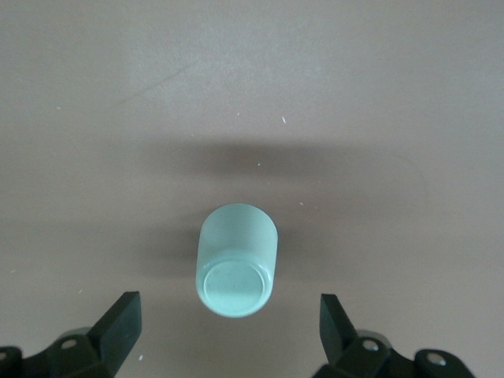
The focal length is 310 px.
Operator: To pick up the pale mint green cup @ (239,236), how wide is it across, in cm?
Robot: 6.1
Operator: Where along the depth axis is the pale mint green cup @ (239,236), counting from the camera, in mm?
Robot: 238
